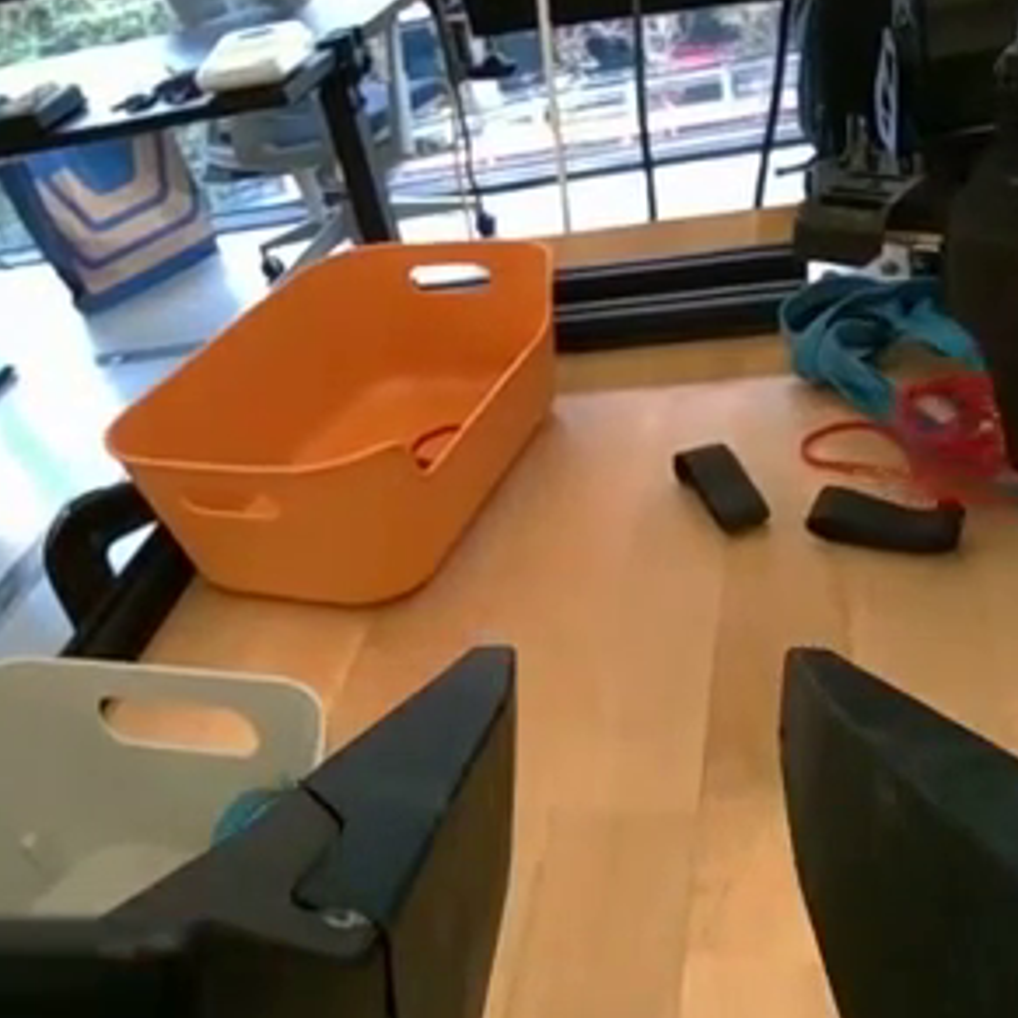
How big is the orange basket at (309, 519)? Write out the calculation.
True size ≈ 21.5 cm
Opposite edges: (196, 561), (552, 272)
Size in the image = sqrt((552 - 196)^2 + (561 - 272)^2) = 459 px
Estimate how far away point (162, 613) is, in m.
0.486
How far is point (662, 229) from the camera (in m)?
0.717
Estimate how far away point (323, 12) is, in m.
2.063
